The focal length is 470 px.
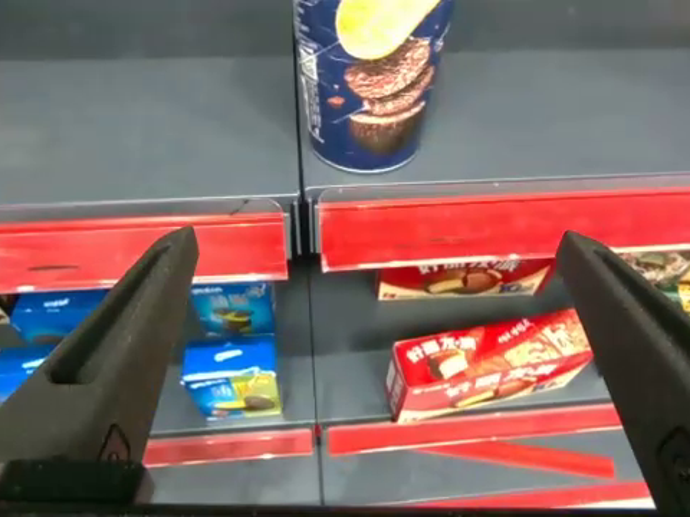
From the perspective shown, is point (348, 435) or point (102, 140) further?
point (348, 435)

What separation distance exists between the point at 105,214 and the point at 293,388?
0.36 metres

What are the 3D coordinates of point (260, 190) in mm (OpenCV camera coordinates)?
(-46, -37, 255)

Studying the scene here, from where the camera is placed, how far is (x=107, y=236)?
0.25 metres

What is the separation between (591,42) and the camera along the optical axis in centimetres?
33.5

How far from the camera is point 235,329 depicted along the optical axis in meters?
0.56

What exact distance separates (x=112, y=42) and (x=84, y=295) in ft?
0.97

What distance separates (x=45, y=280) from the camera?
257 mm

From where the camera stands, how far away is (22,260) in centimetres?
25.0

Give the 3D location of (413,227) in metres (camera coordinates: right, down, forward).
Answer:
(0.038, -0.017, 0.260)

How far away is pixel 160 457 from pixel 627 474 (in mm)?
703

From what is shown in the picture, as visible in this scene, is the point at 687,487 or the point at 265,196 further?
the point at 265,196

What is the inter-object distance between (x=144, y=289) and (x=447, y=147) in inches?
8.42

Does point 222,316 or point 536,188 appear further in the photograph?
point 222,316

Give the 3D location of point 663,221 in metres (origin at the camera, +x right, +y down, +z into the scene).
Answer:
(0.183, -0.021, 0.268)

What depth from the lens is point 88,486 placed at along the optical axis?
6.0 cm

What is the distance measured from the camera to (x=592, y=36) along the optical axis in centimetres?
33.8

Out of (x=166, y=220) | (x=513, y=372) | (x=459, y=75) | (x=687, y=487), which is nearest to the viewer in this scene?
(x=687, y=487)

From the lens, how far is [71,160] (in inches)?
10.56

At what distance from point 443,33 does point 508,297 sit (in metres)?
0.47

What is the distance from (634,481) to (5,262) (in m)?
0.88

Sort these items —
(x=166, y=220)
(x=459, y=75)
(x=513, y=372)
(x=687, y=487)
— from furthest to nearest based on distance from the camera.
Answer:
(x=513, y=372) → (x=459, y=75) → (x=166, y=220) → (x=687, y=487)

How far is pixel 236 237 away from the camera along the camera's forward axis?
25.7cm
